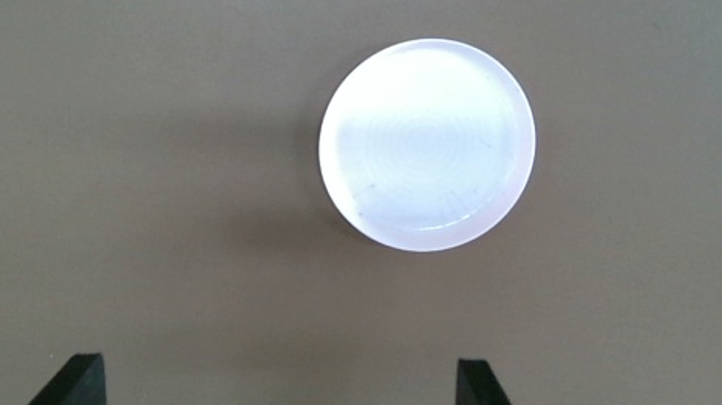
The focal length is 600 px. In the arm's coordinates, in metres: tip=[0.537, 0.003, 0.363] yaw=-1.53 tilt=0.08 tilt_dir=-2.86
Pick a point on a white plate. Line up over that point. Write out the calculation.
White plate: pixel (429, 146)
Going straight down, the gripper lands at: (300, 145)
Offset right in the image ≈ 0.111 m
Offset up in the image ≈ -0.003 m
Image right, in the arm's axes = (cos(yaw), sin(yaw)) = (cos(-1.53), sin(-1.53)) = (0.041, -0.999)
Image up, in the arm's axes = (-sin(yaw), cos(yaw)) = (0.999, 0.041)
Move = offset right × image right + offset up × image up = 0.111 × (0.041, -0.999) + (-0.003) × (0.999, 0.041) = (0.002, -0.111) m
Target = tip + move = (0.537, 0.003) + (0.002, -0.111) = (0.539, -0.108) m
Distance to move = √(0.002² + (-0.111)²) = 0.111 m
Lined up already (within 0.02 m)? 0.111 ≥ 0.02, so no
